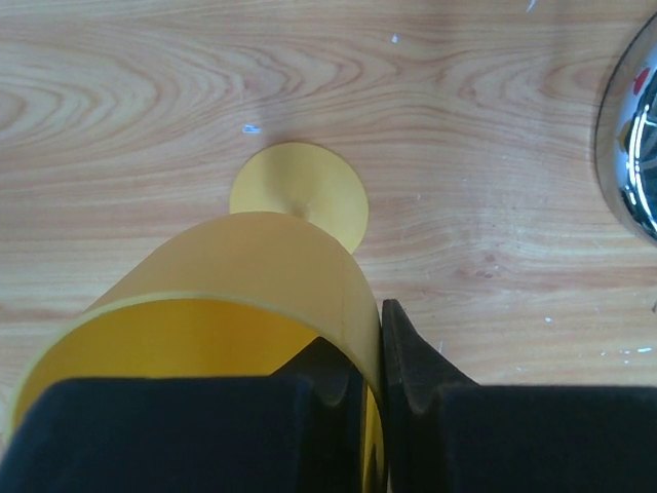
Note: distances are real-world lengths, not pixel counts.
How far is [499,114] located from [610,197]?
75mm

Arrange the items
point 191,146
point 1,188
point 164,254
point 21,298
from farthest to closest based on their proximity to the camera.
point 21,298
point 1,188
point 191,146
point 164,254

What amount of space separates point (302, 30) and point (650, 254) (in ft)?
0.738

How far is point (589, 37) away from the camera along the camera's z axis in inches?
7.70

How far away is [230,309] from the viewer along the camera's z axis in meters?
0.157

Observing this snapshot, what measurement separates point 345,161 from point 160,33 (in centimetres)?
10.4

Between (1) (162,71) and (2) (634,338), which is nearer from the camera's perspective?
(1) (162,71)

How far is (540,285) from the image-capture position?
24.9 centimetres

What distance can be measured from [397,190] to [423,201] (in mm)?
15

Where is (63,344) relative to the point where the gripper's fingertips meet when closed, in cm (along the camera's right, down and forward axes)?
(-7.7, 0.3, -3.9)

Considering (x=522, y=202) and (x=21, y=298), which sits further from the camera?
(x=21, y=298)

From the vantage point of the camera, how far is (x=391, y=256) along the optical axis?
0.824 ft

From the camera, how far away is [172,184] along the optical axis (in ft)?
0.808

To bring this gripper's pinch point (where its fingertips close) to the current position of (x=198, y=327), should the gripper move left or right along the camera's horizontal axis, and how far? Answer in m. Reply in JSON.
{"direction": "left", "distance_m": 0.059}

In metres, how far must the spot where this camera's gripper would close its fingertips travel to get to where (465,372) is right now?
0.162

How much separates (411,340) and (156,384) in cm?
7.5

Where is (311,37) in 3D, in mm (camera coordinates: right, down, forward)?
(-7, -98, 209)

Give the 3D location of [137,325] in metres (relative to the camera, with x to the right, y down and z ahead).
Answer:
(-0.056, 0.023, 0.137)

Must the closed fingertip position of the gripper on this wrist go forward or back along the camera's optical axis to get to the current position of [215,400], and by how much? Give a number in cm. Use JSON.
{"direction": "back", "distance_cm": 11.4}

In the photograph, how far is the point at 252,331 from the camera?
15.7 centimetres

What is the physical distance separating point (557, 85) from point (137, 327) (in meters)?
0.209

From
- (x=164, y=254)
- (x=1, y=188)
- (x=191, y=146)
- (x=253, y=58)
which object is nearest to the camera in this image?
(x=164, y=254)

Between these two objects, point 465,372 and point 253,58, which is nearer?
point 253,58

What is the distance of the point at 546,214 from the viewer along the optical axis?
0.232m

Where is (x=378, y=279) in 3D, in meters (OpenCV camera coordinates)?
(0.030, 0.019, 0.257)

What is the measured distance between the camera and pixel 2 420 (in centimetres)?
33.1

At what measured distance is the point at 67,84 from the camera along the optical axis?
230 millimetres
